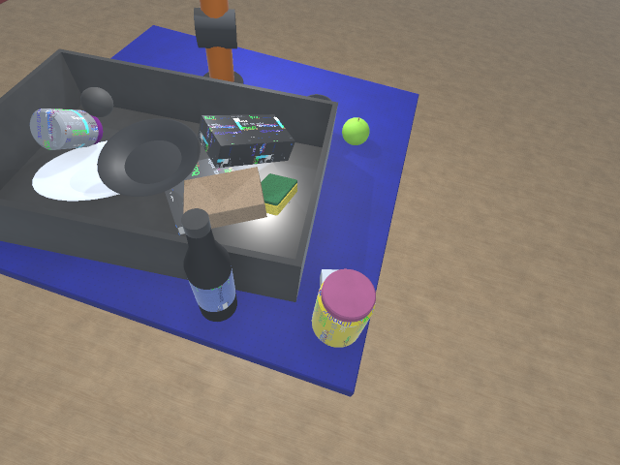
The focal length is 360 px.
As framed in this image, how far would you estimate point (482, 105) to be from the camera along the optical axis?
222.4 centimetres

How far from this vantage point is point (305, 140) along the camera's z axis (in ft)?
2.676

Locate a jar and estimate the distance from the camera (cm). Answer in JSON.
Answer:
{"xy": [65, 129], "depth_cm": 63.5}

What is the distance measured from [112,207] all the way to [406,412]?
3.447 feet

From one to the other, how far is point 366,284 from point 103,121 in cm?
70.5

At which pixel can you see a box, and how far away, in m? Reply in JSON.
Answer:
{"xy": [227, 197], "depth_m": 0.577}

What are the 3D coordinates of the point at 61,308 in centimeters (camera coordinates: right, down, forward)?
(-87.0, 26.6, 124.4)

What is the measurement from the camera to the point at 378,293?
4.581 feet

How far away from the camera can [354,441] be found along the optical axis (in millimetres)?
1094

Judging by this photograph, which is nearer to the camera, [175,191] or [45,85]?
[175,191]

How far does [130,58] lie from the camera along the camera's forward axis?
0.961 meters

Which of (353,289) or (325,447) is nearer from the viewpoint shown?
(353,289)

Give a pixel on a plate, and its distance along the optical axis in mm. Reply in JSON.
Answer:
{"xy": [148, 157], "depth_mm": 642}

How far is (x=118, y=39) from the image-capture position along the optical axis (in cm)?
226.6

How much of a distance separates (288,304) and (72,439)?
91.9 cm

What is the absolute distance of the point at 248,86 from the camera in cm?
73.5

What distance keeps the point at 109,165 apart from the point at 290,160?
35.1 centimetres

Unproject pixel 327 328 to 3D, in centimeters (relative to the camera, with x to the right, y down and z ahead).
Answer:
(2.6, 13.8, 50.9)

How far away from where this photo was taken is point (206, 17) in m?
0.748
